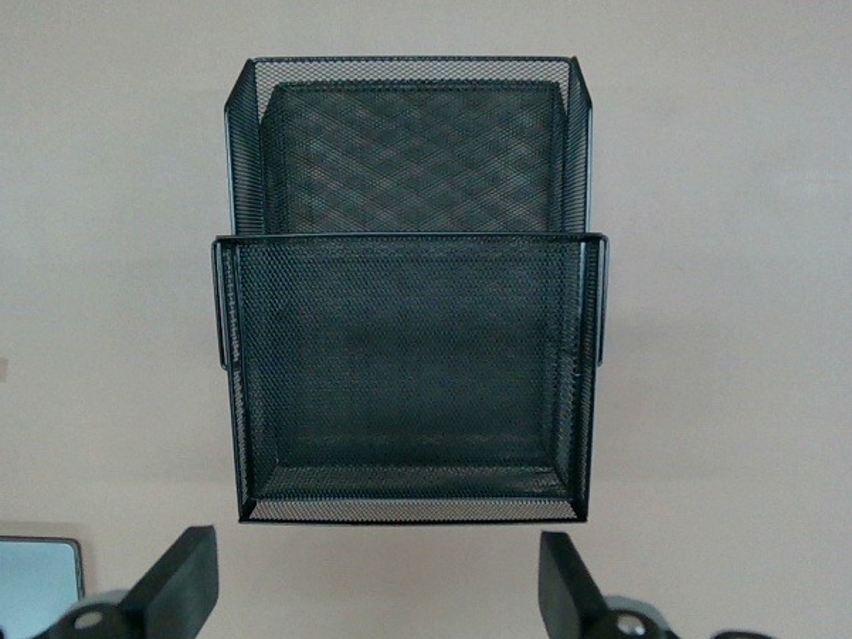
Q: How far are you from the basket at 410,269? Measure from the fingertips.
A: 36.1 centimetres
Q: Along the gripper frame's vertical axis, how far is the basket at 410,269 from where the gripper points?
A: up: 8.6 centimetres
